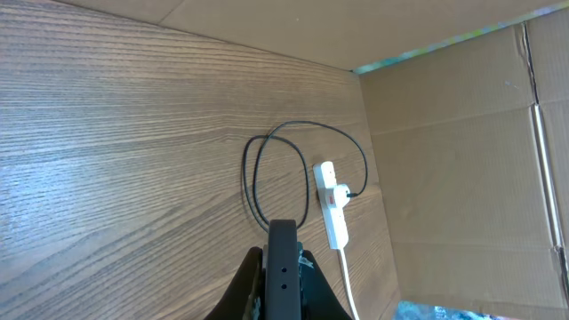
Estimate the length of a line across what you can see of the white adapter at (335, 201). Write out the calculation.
Real span: about 20.5 cm
Edge pixels: (327, 162), (345, 244)
Span in pixels = sqrt((345 - 327)^2 + (244 - 162)^2) = 84 px
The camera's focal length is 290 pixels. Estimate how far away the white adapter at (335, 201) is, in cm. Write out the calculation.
Depth = focal length * real span / span in pixels = 290 * 20.5 / 84 = 70.8 cm
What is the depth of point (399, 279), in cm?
101.8
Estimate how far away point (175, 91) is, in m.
0.42
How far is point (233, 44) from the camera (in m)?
0.53
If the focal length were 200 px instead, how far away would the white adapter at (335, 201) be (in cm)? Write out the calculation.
Depth = focal length * real span / span in pixels = 200 * 20.5 / 84 = 48.8 cm
